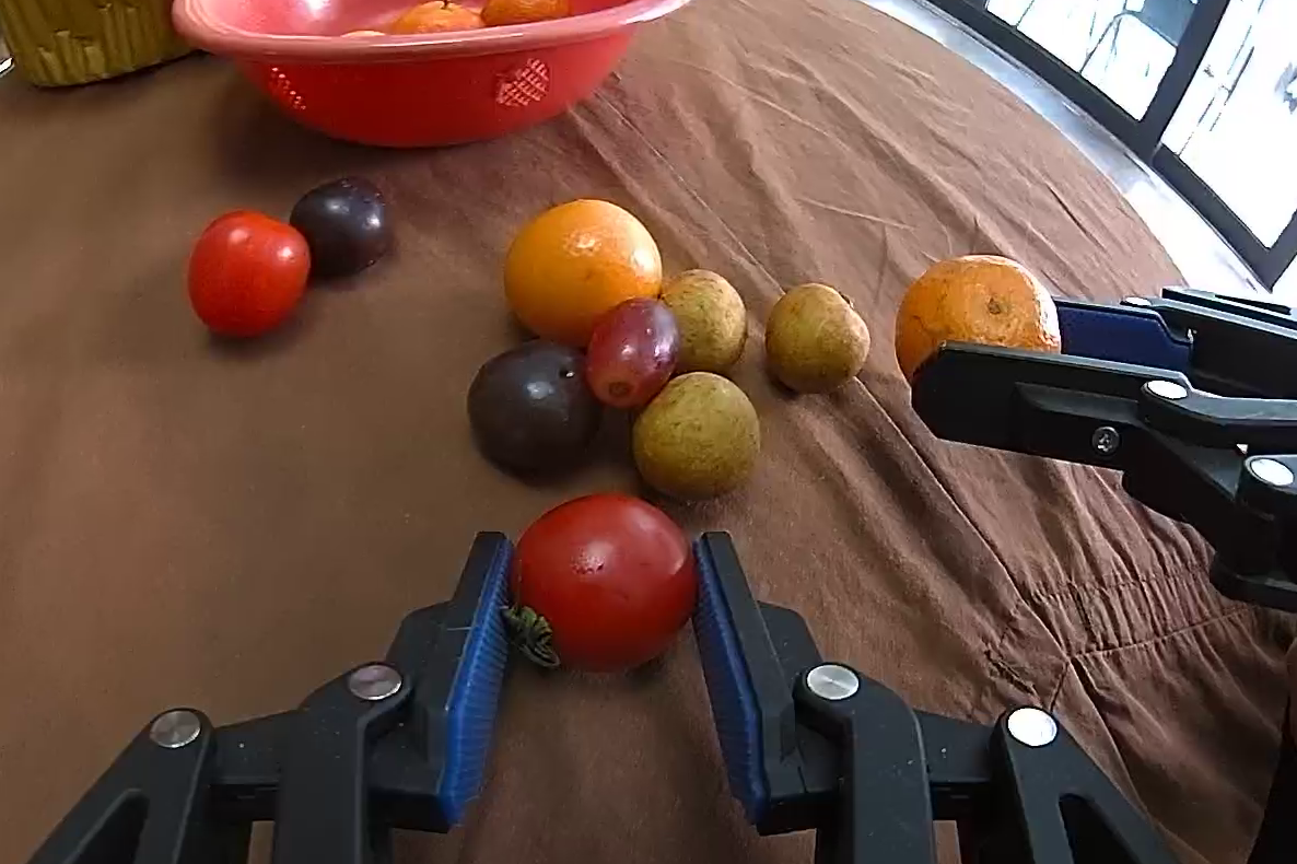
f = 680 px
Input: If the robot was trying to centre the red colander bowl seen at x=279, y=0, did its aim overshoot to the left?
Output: No.
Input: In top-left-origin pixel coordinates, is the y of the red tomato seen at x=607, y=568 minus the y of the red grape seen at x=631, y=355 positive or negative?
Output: Positive.
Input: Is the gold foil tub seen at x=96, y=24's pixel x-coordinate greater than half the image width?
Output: No.
